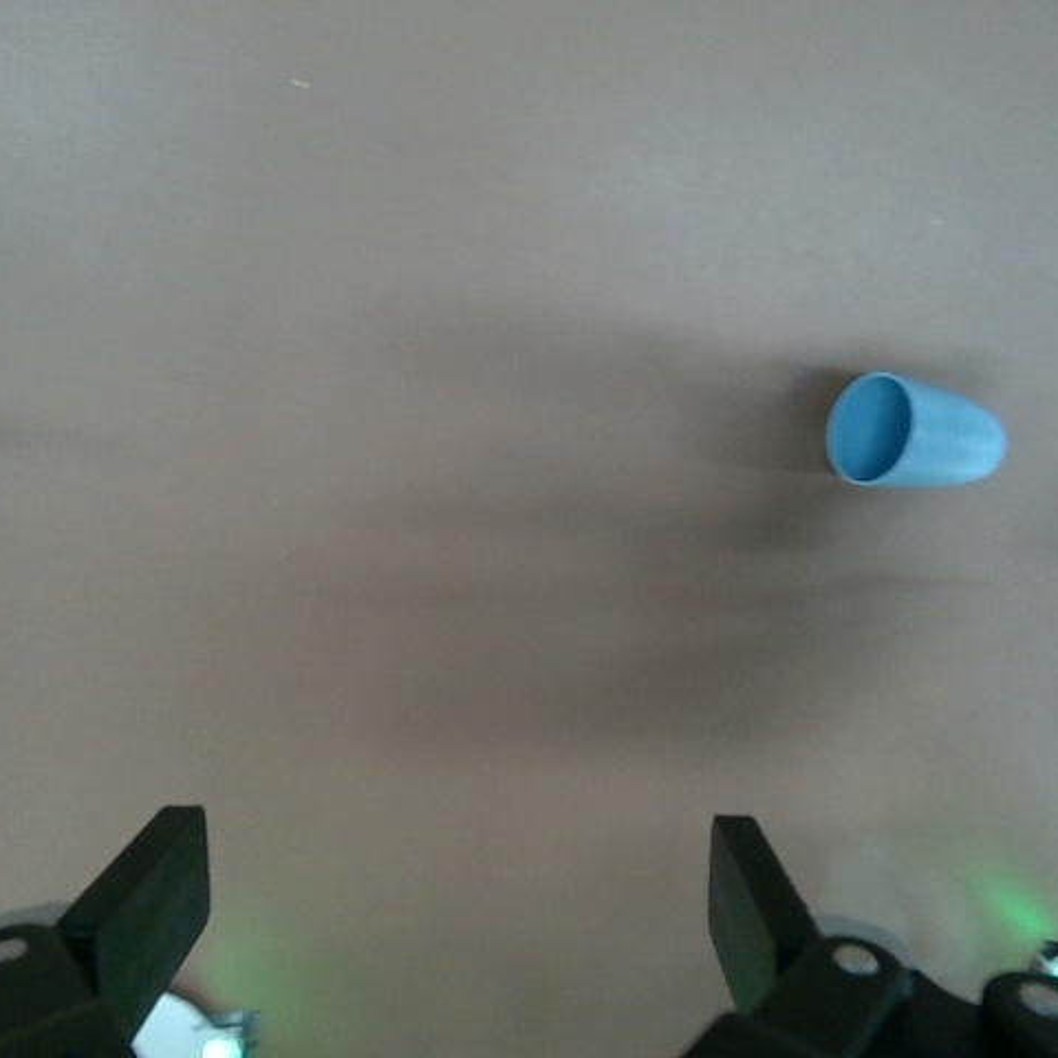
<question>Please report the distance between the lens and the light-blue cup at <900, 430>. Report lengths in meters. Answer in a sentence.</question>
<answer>The z-distance from the camera to the light-blue cup at <900, 430> is 0.595 m.</answer>
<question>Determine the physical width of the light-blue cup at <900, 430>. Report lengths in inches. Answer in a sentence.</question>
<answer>For the light-blue cup at <900, 430>, the width is 2.8 in.</answer>
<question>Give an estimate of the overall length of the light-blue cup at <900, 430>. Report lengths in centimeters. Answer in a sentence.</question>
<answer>Based on the photo, the length of the light-blue cup at <900, 430> is estimated at 12.5 cm.</answer>
